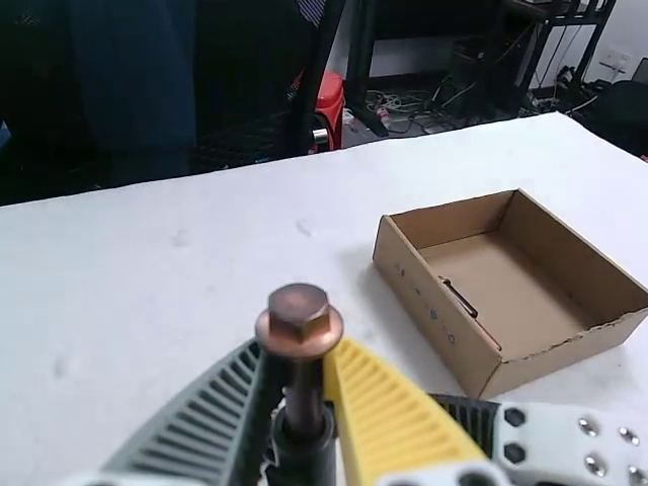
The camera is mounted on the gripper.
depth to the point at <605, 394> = 336 mm
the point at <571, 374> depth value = 350 mm
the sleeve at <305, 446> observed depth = 129 mm
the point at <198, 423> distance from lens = 88 mm
